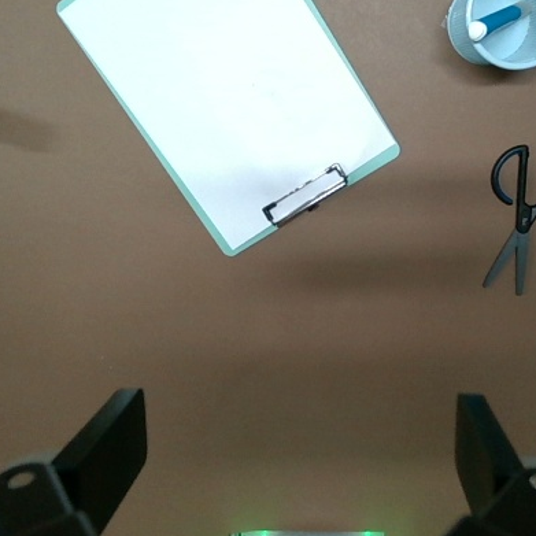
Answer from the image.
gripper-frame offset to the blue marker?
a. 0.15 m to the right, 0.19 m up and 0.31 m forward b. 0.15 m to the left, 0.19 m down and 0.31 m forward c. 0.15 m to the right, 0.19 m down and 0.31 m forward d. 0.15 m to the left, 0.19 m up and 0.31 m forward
a
